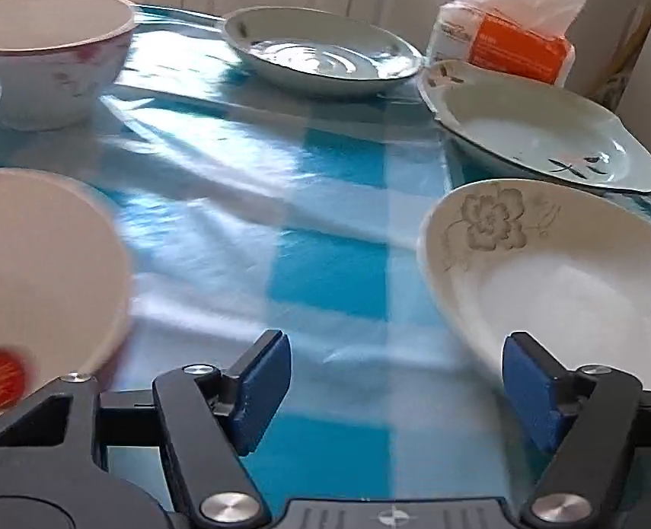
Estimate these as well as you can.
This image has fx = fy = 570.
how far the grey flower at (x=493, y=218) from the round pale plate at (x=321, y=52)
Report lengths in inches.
10.1in.
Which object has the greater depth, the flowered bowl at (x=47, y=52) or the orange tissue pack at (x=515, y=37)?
The orange tissue pack.
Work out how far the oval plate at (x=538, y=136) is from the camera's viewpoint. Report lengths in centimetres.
41.6cm.
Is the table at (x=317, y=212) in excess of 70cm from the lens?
No.
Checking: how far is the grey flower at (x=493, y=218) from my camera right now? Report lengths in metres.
0.283m.
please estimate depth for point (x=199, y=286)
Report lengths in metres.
0.239m.
